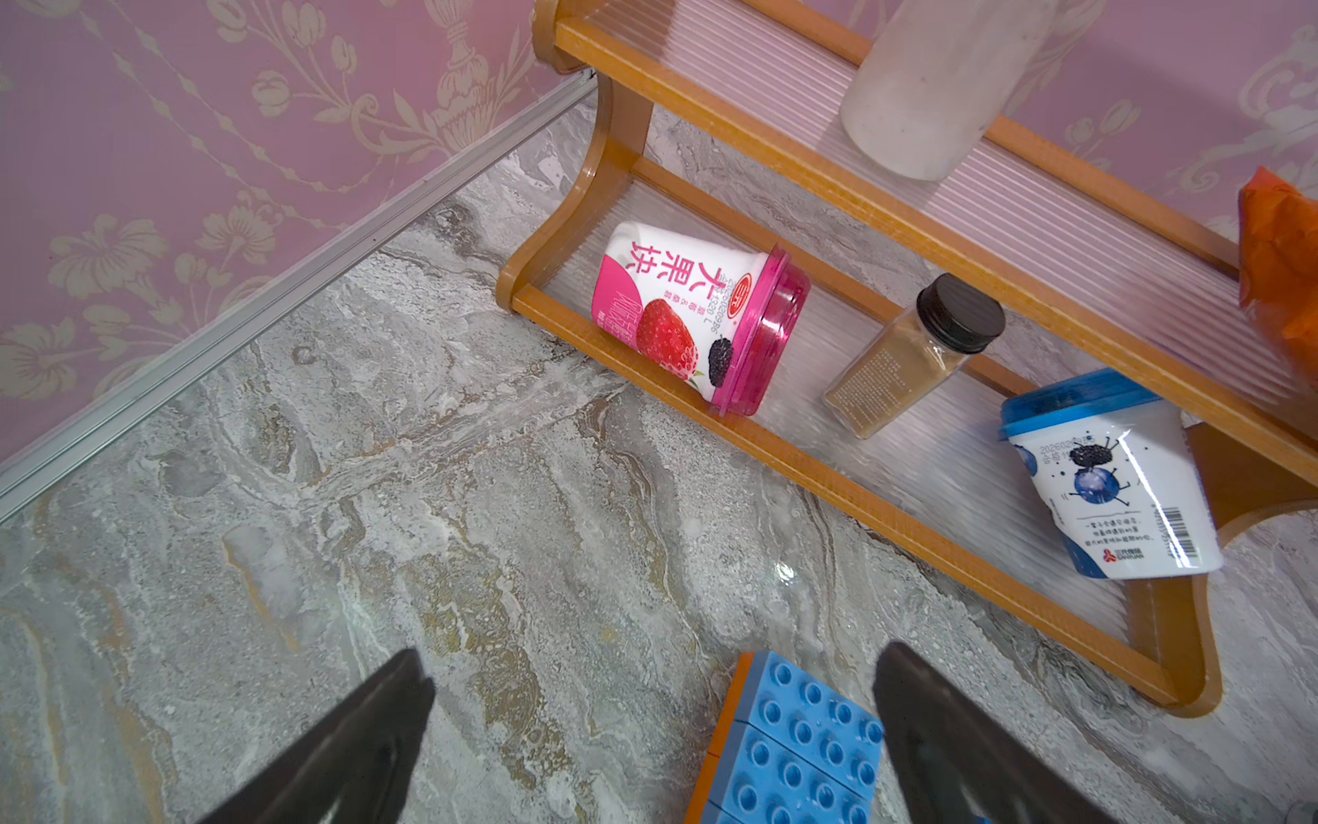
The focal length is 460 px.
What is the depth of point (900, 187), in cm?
21.5
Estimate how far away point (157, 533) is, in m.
0.221
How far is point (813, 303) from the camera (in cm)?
38.1
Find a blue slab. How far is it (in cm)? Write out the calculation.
Location: (789, 705)
Edges: (797, 754), (835, 691)
Size in the image = √((835 - 797)² + (754 - 691)²) = 74 px
Real size ≈ 3.2 cm
Depth = focal length · real size / size in the image = 460 · 3.2 / 74 = 19.9 cm
